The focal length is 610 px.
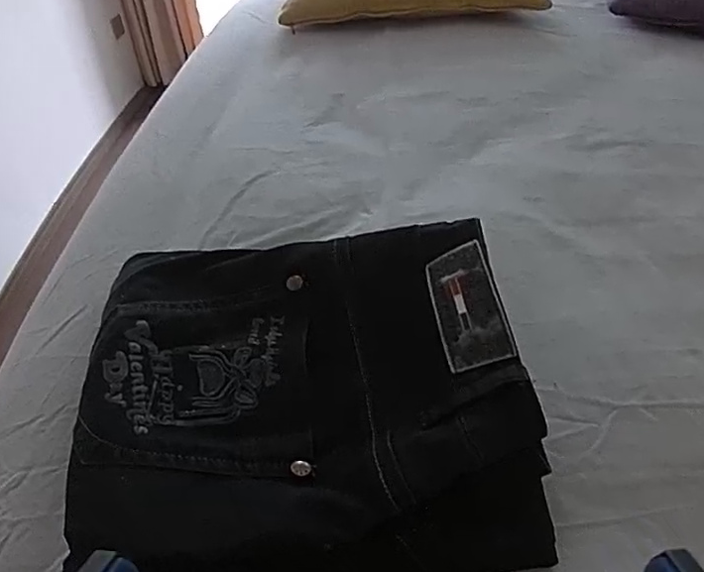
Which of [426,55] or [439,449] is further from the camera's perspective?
[426,55]

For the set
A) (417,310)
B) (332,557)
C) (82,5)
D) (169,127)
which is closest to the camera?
(332,557)

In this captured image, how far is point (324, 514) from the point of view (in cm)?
27.3

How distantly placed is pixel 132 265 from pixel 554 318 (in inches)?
11.82

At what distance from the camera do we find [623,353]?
36.5 centimetres

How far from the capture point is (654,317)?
1.272 ft

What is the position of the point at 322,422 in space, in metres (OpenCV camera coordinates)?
(-0.016, 0.071, 0.311)

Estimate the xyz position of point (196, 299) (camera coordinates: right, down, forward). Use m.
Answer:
(-0.100, 0.007, 0.381)

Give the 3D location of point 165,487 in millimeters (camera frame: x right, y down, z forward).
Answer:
(-98, 101, 289)

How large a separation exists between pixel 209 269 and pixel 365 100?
37.3 cm

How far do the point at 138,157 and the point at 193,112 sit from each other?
11.2 centimetres

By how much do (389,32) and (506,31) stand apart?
0.184 meters

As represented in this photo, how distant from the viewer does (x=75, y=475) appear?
0.294 meters

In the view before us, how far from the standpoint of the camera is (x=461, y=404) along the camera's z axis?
0.300 meters

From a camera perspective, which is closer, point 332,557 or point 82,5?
point 332,557

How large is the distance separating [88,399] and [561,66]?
71.5cm

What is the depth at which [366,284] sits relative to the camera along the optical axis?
36.2 cm

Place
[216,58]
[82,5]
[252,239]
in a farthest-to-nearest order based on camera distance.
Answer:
[82,5]
[216,58]
[252,239]

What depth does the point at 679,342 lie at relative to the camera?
36.7 centimetres

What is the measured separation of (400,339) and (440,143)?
321 mm

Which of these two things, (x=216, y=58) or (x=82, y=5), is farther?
(x=82, y=5)

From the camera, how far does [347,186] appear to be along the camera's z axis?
541mm

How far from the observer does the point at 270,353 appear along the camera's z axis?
345mm
